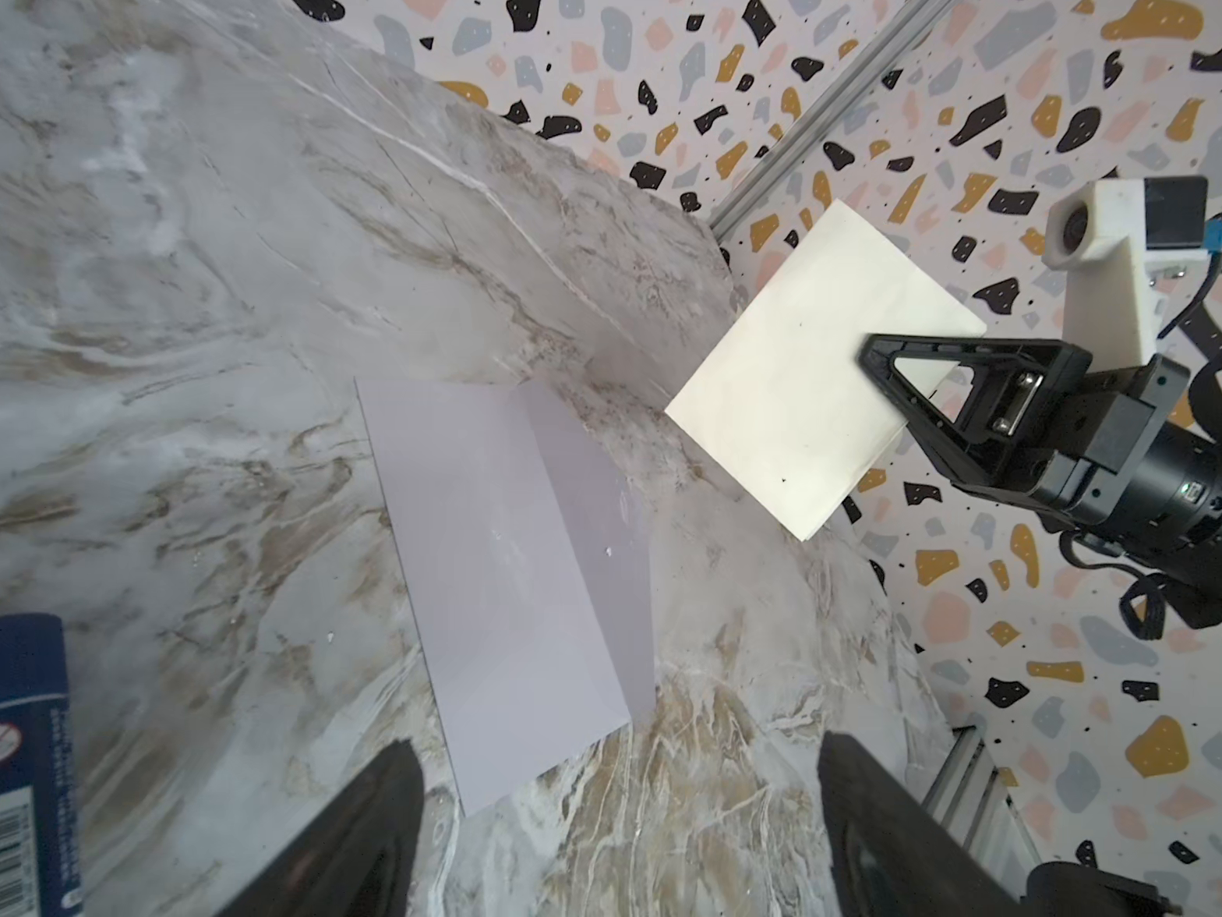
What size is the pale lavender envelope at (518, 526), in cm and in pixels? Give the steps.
Actual size ~ 21.8 cm
Endpoints: (483, 385), (576, 753)
Apparent size = sqrt((576 - 483)**2 + (753 - 385)**2) = 380 px
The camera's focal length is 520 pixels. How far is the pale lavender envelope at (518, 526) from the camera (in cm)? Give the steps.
Depth = focal length * actual size / apparent size = 520 * 21.8 / 380 = 29.8 cm
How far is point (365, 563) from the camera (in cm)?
25.4
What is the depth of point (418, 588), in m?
0.265
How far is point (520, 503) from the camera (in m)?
0.330
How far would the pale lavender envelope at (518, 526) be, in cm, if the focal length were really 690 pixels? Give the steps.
Depth = focal length * actual size / apparent size = 690 * 21.8 / 380 = 39.6 cm
